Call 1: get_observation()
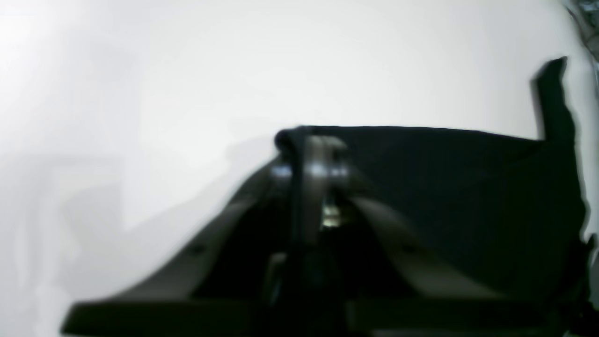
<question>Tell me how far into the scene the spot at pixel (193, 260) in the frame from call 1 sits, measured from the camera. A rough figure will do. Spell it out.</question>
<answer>sixty millimetres</answer>
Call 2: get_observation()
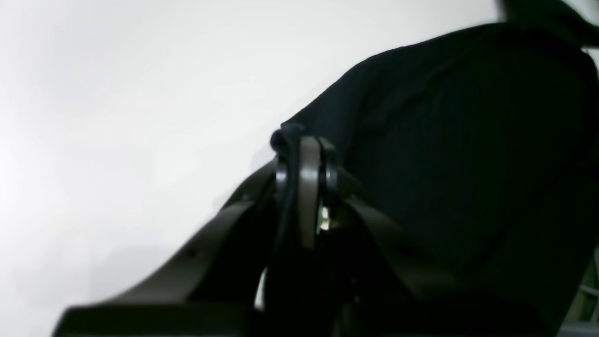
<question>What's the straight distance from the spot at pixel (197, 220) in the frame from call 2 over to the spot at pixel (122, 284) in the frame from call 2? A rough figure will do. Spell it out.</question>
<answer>sixty-six millimetres</answer>
